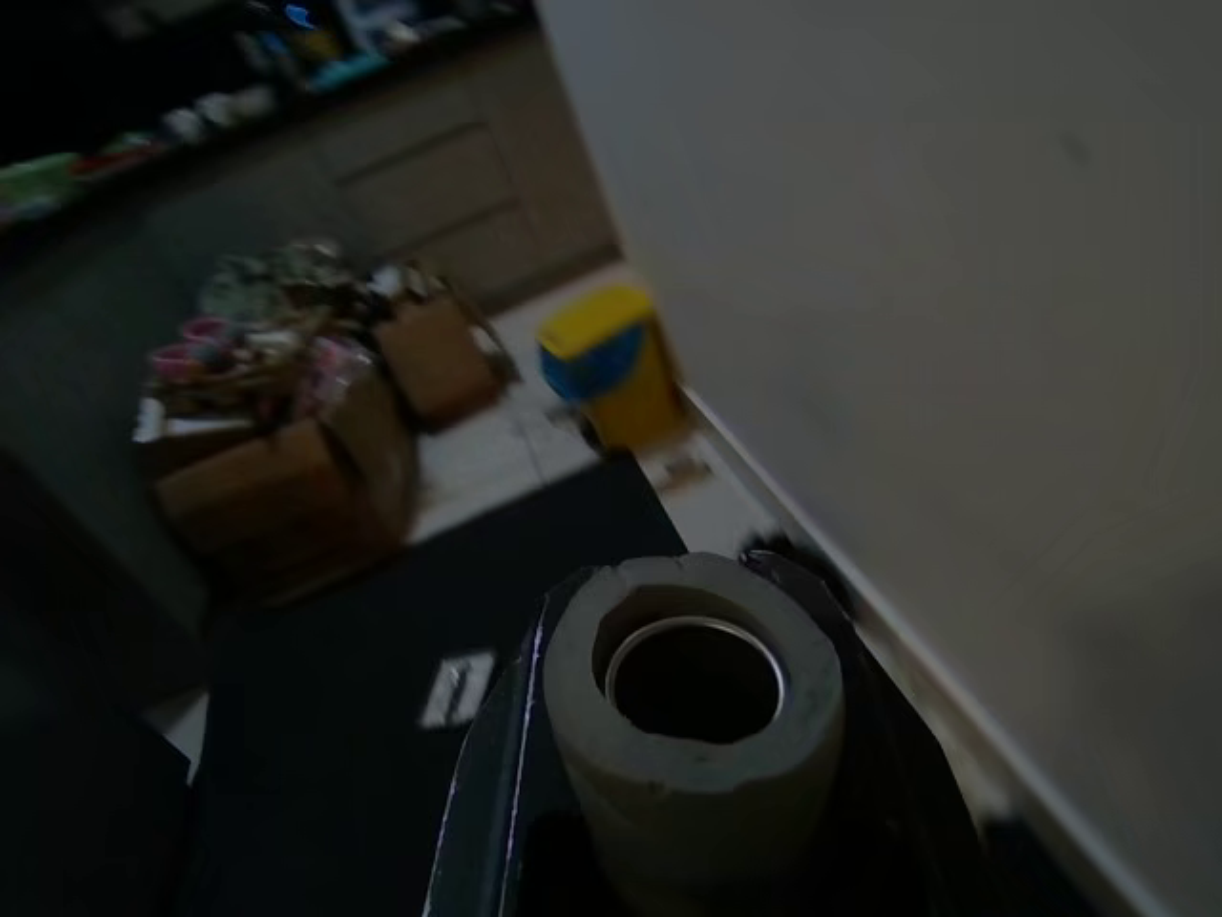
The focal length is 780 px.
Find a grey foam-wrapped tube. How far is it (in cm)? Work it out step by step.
Pixel: (701, 753)
Opposite edges: (567, 772), (840, 680)
Size in pixels = √((840 - 567)² + (772 - 680)²) = 288 px
Physical size ≈ 2.4 cm
Distance = focal length × physical size / size in pixels = 780 × 2.4 / 288 = 6.5 cm
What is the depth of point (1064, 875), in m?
0.795
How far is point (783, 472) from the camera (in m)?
1.204
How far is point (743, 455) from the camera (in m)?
1.367
